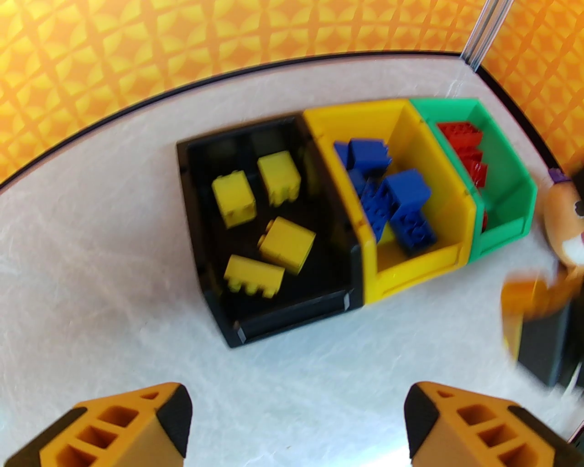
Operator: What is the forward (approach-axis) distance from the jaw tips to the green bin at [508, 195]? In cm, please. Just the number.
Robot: 22
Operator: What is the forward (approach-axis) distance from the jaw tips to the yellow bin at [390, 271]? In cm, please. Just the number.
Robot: 15
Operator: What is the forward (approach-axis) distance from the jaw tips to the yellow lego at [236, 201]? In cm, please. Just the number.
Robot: 21
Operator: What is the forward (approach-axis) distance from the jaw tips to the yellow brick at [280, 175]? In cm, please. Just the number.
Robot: 23
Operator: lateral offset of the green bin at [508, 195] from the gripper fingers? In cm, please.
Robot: right by 28
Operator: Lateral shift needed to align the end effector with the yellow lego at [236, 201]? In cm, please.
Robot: left by 4
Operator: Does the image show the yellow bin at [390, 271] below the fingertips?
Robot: no
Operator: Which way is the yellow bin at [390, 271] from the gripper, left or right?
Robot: right
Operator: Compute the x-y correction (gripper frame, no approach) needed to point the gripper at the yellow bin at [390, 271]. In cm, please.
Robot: right by 9, down by 5
